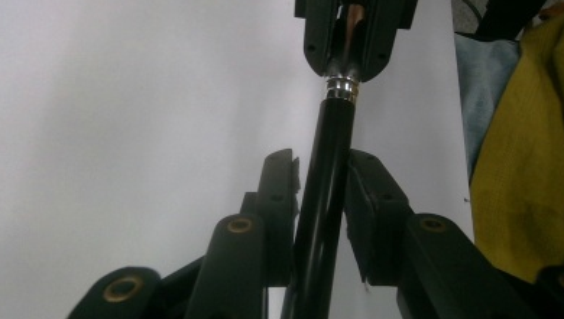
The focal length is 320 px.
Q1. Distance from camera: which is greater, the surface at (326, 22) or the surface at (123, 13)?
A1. The surface at (123, 13).

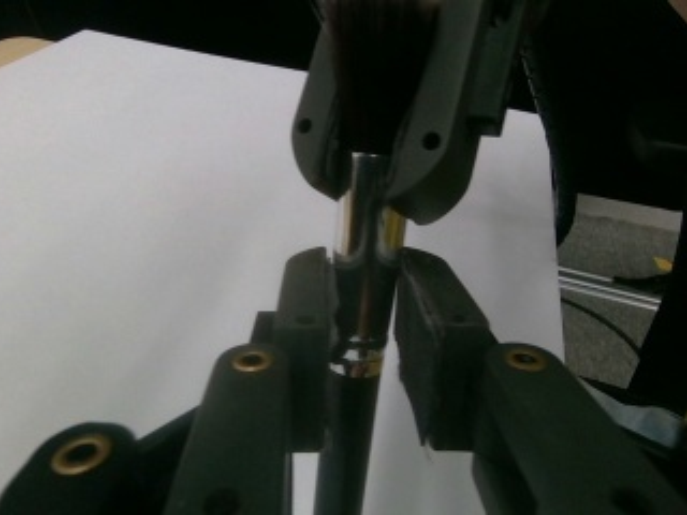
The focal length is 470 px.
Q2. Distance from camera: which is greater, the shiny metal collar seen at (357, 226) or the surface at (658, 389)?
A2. The surface at (658, 389).

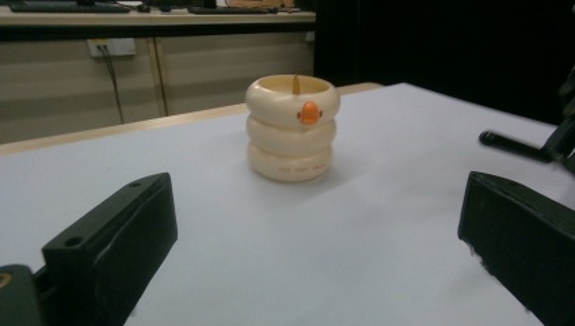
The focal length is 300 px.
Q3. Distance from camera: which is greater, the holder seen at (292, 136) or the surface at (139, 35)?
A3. The surface at (139, 35).

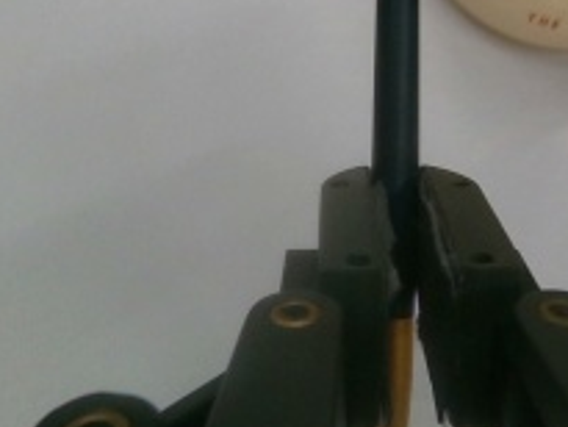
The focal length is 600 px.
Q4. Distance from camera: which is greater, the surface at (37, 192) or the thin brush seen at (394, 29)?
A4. The surface at (37, 192).

